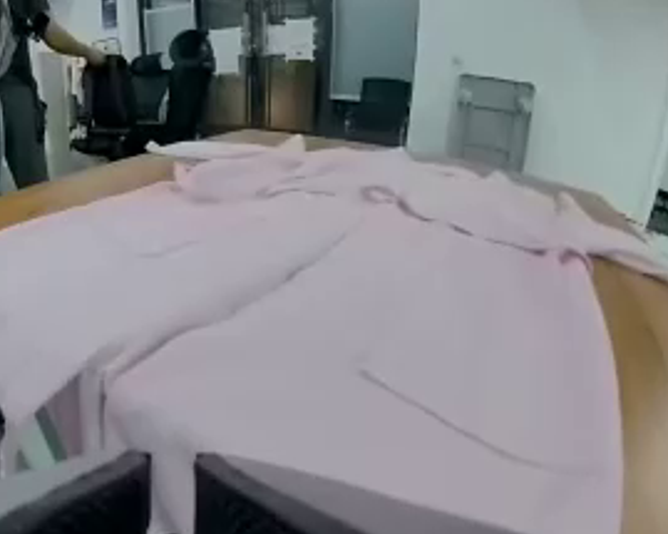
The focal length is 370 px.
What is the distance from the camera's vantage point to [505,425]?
0.22 m

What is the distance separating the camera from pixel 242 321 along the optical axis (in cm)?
25.5

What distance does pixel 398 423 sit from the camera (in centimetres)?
20.9

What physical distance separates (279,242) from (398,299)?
0.13 m

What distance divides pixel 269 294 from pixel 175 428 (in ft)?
0.46

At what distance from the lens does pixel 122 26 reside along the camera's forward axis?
12.605 feet

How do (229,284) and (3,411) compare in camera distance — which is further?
(229,284)

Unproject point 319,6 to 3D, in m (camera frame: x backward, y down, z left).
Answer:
(-3.673, -2.743, -0.041)

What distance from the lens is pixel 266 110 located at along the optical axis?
4.31 meters

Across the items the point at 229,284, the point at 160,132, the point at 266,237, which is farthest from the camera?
the point at 160,132

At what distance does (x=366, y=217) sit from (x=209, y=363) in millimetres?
307

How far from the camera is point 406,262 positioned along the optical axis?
382 mm

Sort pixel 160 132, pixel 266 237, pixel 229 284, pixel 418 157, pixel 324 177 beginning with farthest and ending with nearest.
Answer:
pixel 160 132 → pixel 418 157 → pixel 324 177 → pixel 266 237 → pixel 229 284

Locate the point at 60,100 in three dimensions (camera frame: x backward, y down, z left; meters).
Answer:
(-4.267, -2.626, 3.837)

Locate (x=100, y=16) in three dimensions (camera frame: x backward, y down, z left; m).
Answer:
(-3.836, -3.548, 2.827)

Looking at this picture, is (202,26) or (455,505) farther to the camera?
(202,26)

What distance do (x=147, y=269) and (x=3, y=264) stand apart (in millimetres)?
154

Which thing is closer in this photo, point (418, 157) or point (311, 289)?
point (311, 289)

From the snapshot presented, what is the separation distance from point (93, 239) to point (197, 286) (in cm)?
14.8

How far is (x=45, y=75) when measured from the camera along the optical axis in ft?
13.16

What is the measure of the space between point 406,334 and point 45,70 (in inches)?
246.97

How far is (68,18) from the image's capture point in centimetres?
391.5

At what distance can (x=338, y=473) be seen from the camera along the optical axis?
17.4 cm
